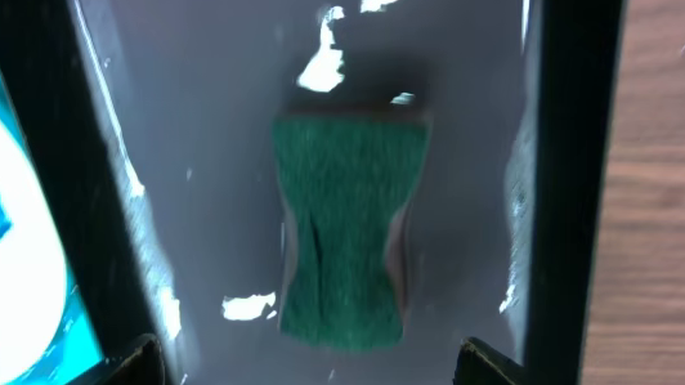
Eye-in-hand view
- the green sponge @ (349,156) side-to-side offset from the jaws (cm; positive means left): -1.4
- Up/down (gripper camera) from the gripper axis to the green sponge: up
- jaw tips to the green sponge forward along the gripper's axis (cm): 6.2
